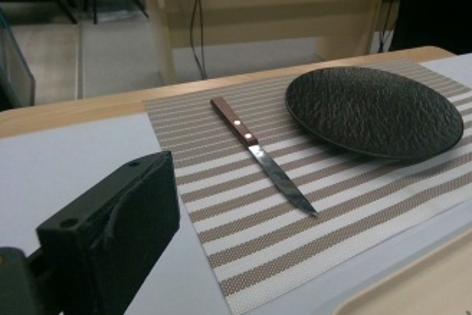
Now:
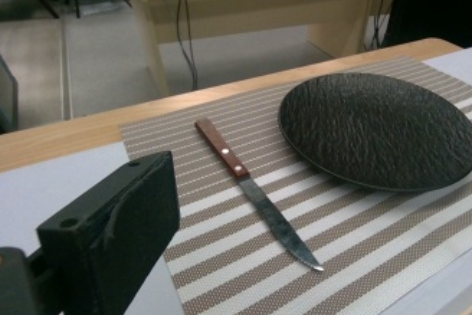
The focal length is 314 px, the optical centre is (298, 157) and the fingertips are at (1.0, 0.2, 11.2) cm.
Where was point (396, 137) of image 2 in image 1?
[389, 120]
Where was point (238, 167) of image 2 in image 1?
[248, 134]
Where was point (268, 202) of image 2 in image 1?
[274, 164]
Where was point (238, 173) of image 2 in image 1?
[248, 140]
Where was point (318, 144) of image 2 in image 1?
[319, 121]
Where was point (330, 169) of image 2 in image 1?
[329, 138]
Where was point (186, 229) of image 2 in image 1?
[202, 180]
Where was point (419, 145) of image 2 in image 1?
[410, 127]
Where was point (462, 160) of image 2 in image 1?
[447, 138]
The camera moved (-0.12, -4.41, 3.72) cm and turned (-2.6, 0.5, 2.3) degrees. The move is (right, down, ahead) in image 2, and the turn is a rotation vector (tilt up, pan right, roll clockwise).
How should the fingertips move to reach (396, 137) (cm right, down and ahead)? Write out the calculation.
In image 1: (389, 120)
Lens distortion: small
Corrected for the turn = (389, 120) rotated by (2.6, -0.5, -2.3) degrees = (385, 102)
Disparity in y = 102 - 137 = -35 px
Pixels from centre = 102 - 157 = -55 px
Depth = (focal length * move down - pixels from centre * move ahead) / disparity = (314 * (-4.41) - (-55) * 3.72) / (-35) = (-1384.74 - (-204.6)) / (-35) = -1180.14 / (-35) = 33.7 cm
Right of the camera = (x - centre x) * depth / focal length = (396 - 298) * 33.7 / 314 = 10.5 cm
Down from the camera = (y - centre y) * depth / focal length = (137 - 157) * 33.7 / 314 = -2.1 cm
Offset = (right, down, depth) - fingertips = (10.5, -2.1, 33.7) - (1.0, 0.2, 11.2) = (9.5, -2.3, 22.5) cm
Between the fingers? no
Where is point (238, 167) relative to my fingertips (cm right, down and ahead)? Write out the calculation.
In image 1: (248, 134)
Lens distortion: small
Corrected for the turn = (248, 134) rotated by (2.6, -0.5, -2.3) degrees = (244, 122)
Disparity in y = 122 - 167 = -45 px
Pixels from centre = 122 - 157 = -35 px
Depth = (focal length * move down - pixels from centre * move ahead) / disparity = (314 * (-4.41) - (-35) * 3.72) / (-45) = (-1384.74 - (-130.2)) / (-45) = -1254.54 / (-45) = 27.9 cm
Right of the camera = (x - centre x) * depth / focal length = (238 - 298) * 27.9 / 314 = -5.3 cm
Down from the camera = (y - centre y) * depth / focal length = (167 - 157) * 27.9 / 314 = 0.9 cm
Offset = (right, down, depth) - fingertips = (-5.3, 0.9, 27.9) - (1.0, 0.2, 11.2) = (-6.3, 0.7, 16.7) cm
Between the fingers? no
